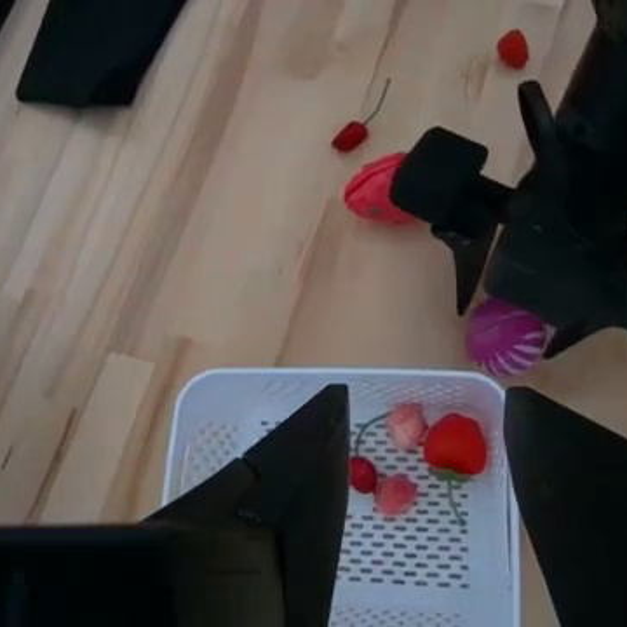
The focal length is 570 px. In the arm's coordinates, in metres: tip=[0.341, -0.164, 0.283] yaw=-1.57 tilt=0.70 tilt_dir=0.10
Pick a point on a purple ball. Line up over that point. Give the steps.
Purple ball: pixel (505, 331)
Where the gripper would land: (430, 492)
Error right in the picture ≈ 0.049 m
Error up in the picture ≈ 0.090 m
Picture right, in the arm's axes = (cos(yaw), sin(yaw)) = (cos(-1.57), sin(-1.57)) = (0.001, -1.000)
Picture up, in the arm's axes = (-sin(yaw), cos(yaw)) = (1.000, 0.001)
Move = error right × picture right + error up × picture up = 0.049 × (0.001, -1.000) + 0.090 × (1.000, 0.001) = (0.090, -0.049) m
New position = tip + move = (0.341, -0.164) + (0.090, -0.049) = (0.431, -0.213) m
Length of the move = √(0.090² + (-0.049)²) = 0.102 m
Already lined up (within 0.02 m)? 0.102 ≥ 0.02, so no
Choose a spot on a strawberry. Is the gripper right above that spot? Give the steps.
Strawberry: pixel (514, 54)
Where the gripper would land: (430, 492)
Error right in the picture ≈ 0.078 m
Error up in the picture ≈ 0.331 m
Picture right, in the arm's axes = (cos(yaw), sin(yaw)) = (cos(-1.57), sin(-1.57)) = (0.001, -1.000)
Picture up, in the arm's axes = (-sin(yaw), cos(yaw)) = (1.000, 0.001)
Move = error right × picture right + error up × picture up = 0.078 × (0.001, -1.000) + 0.331 × (1.000, 0.001) = (0.331, -0.078) m
New position = tip + move = (0.341, -0.164) + (0.331, -0.078) = (0.672, -0.242) m
Length of the move = √(0.331² + (-0.078)²) = 0.340 m
Lined up (within 0.02 m)? 0.340 ≥ 0.02, so no
